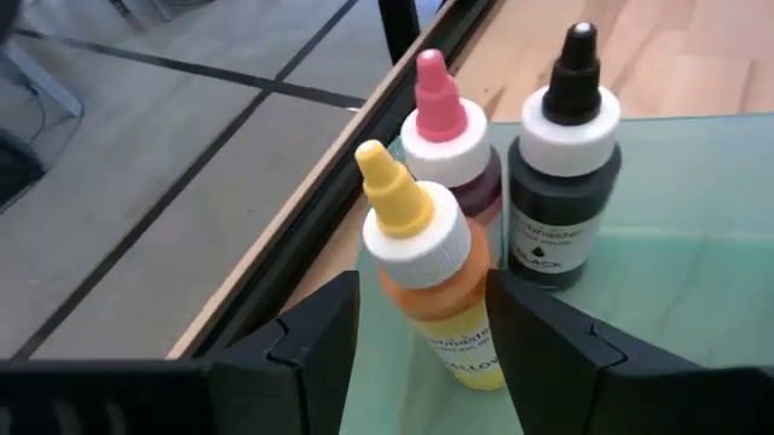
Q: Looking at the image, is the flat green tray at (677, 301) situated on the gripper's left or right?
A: right
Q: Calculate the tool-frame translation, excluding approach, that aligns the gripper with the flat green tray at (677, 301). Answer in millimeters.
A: 108 millimetres right, then 30 millimetres down
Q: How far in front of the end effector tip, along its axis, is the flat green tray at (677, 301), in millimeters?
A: 42 millimetres
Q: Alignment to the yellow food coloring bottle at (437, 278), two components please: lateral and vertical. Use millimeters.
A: 2 millimetres right, then 7 millimetres up
